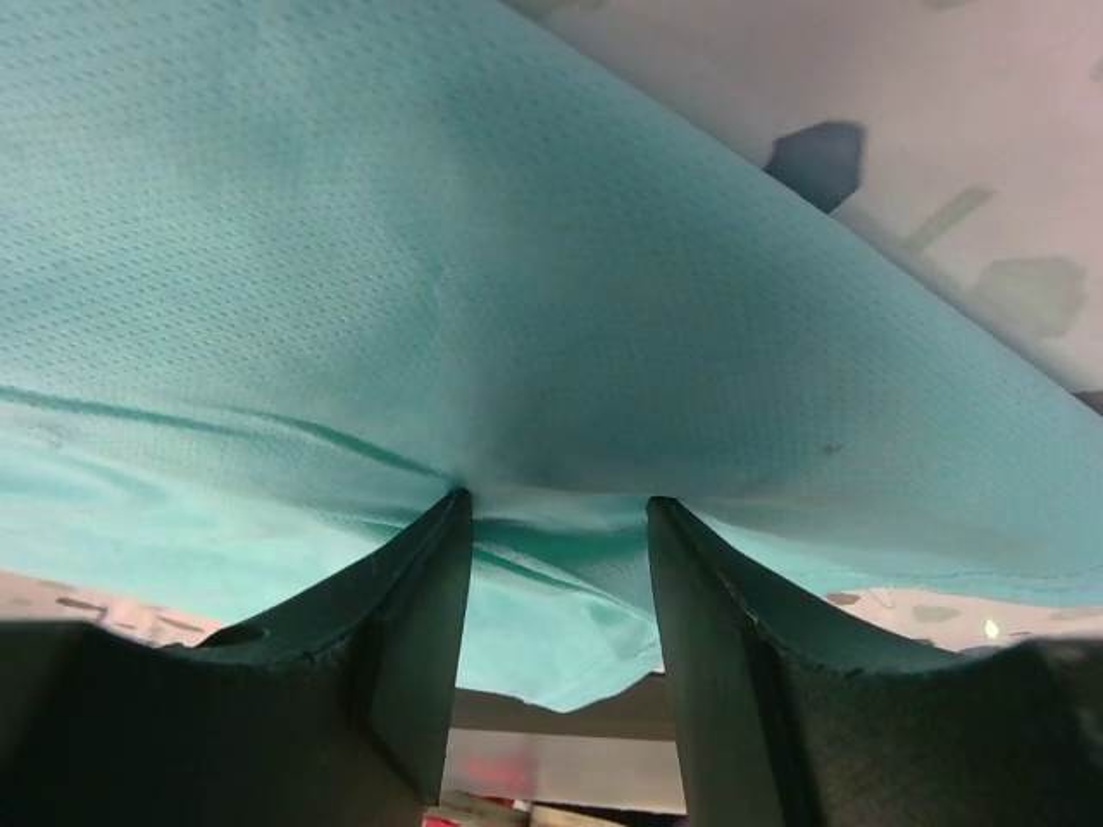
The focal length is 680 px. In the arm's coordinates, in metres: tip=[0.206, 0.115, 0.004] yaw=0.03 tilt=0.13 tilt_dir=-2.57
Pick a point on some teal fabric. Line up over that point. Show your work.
Teal fabric: pixel (350, 259)
Going straight down, the gripper lands at: (558, 505)
Offset right in the picture ~ -0.029 m
Offset up in the picture ~ 0.069 m
Picture right, in the arm's axes = (cos(yaw), sin(yaw)) = (cos(0.03), sin(0.03)) = (1.000, 0.030)
Picture up, in the arm's axes = (-sin(yaw), cos(yaw)) = (-0.030, 1.000)
Move = offset right * picture right + offset up * picture up = -0.029 * (1.000, 0.030) + 0.069 * (-0.030, 1.000) = (-0.031, 0.068) m
Target = tip + move = (0.206, 0.115) + (-0.031, 0.068) = (0.175, 0.183) m
Distance to move = sqrt((-0.031)**2 + 0.068**2) = 0.075 m
Lined up before the move (within 0.02 m)? 0.075 >= 0.02, so no
